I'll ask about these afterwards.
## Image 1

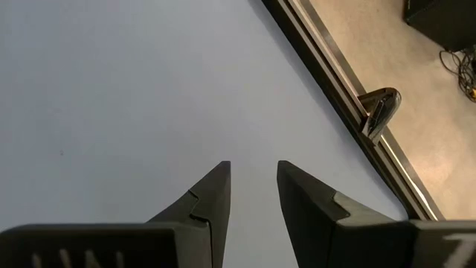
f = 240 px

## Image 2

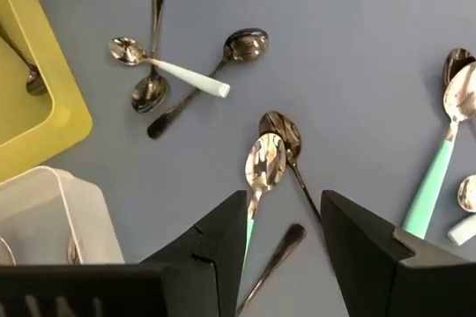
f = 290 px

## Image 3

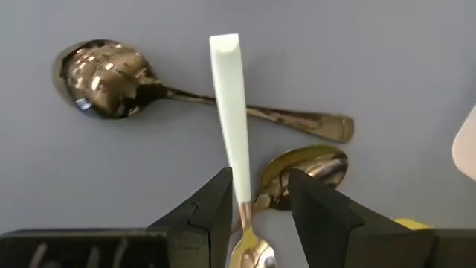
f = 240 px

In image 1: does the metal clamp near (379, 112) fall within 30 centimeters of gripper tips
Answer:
yes
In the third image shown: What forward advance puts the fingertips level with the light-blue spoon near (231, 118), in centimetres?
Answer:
2.0 centimeters
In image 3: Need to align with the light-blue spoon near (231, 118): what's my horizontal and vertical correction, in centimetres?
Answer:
left: 1.4 centimeters, then up: 2.2 centimeters
